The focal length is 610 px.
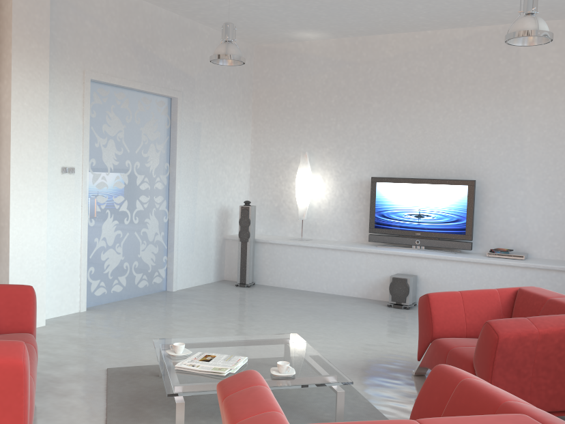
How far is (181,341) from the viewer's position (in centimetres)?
439

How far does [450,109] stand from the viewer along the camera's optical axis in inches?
306

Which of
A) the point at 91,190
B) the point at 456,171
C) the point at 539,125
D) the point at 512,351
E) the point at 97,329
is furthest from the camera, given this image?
the point at 456,171

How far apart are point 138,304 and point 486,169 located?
14.9ft

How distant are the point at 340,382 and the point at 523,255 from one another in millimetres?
4358

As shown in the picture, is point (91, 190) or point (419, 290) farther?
point (419, 290)

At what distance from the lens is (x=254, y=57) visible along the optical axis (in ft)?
30.2

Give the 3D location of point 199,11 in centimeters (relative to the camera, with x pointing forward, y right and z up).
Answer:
(745, -102, 245)

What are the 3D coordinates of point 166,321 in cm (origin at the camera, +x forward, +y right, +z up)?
(620, -118, -111)

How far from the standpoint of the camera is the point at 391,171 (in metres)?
8.19

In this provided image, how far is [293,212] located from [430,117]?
241cm

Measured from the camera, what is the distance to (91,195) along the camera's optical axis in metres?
6.67

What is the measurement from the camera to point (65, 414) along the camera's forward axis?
3.74 m

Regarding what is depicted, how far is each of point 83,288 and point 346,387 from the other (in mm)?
3400

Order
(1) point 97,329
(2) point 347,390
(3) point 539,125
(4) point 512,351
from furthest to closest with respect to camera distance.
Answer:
(3) point 539,125, (1) point 97,329, (2) point 347,390, (4) point 512,351

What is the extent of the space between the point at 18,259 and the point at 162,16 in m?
3.47

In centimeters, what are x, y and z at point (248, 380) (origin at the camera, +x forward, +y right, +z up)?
(239, -14, -66)

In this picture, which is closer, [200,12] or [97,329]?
[97,329]

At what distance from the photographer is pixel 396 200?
26.0 feet

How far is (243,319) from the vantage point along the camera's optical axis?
6.37 meters

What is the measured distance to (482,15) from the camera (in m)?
7.07

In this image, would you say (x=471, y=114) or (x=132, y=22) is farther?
(x=471, y=114)

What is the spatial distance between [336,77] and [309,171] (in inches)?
55.0
